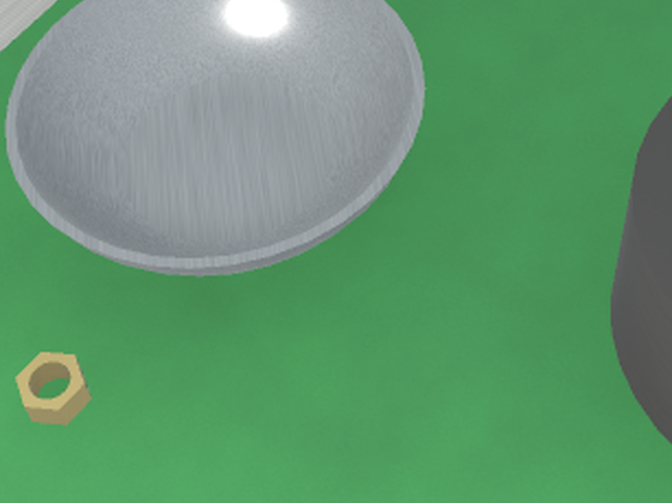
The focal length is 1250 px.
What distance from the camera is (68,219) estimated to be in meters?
0.327

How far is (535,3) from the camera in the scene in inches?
15.49

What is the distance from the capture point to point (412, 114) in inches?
12.98

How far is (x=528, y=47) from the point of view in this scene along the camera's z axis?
1.256 feet

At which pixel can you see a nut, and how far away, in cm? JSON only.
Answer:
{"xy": [47, 372], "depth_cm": 32.3}

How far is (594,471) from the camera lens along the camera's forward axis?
303mm

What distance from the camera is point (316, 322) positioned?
1.087 ft

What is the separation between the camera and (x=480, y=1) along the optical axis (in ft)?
1.298

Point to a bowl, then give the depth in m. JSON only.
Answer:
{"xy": [215, 112], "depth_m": 0.371}

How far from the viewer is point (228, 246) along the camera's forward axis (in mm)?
341
